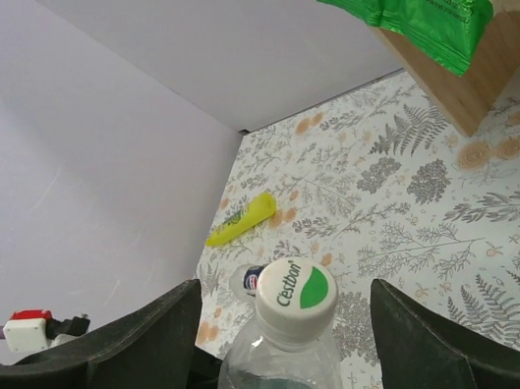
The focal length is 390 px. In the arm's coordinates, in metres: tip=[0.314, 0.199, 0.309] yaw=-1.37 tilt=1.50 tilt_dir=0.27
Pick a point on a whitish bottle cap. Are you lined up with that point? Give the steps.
Whitish bottle cap: at (298, 290)
Where the gripper would land, going straight down: (284, 289)
Gap right in the picture ≈ 0.007 m
Gap up in the picture ≈ -0.002 m
Picture right, in the arm's axes = (cos(yaw), sin(yaw)) = (cos(-1.37), sin(-1.37)) = (0.199, -0.980)
Picture up, in the arm's axes = (-sin(yaw), cos(yaw)) = (0.980, 0.199)
Move = gap right * picture right + gap up * picture up = 0.007 * (0.199, -0.980) + (-0.002) * (0.980, 0.199) = (-0.001, -0.007) m
Target = tip + move = (0.314, 0.199) + (-0.001, -0.007) = (0.313, 0.192) m
Length of the move = sqrt((-0.001)^2 + (-0.007)^2) = 0.007 m
Lined up (within 0.02 m)? 0.007 < 0.02, so yes
